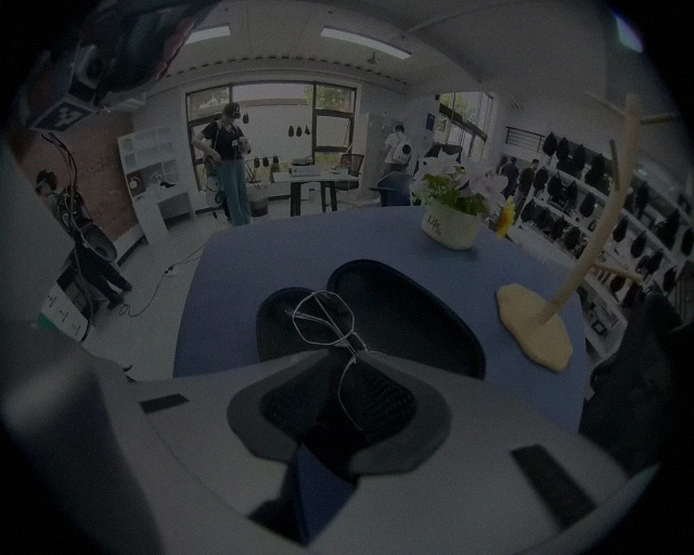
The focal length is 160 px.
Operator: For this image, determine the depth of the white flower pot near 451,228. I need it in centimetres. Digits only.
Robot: 29.2
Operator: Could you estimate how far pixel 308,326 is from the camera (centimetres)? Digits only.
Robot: 15.1
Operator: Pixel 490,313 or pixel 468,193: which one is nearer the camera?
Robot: pixel 490,313
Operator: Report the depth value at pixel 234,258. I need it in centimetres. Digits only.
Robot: 24.4
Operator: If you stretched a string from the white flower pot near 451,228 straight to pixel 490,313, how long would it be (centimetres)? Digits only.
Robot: 18.8
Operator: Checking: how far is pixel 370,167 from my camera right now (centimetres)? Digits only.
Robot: 319.9
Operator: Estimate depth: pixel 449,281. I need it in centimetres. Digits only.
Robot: 22.6
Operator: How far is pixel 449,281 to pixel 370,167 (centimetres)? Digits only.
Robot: 380.0
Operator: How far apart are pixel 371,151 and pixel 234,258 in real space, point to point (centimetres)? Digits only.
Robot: 380.8
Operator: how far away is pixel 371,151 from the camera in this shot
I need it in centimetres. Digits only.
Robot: 296.4
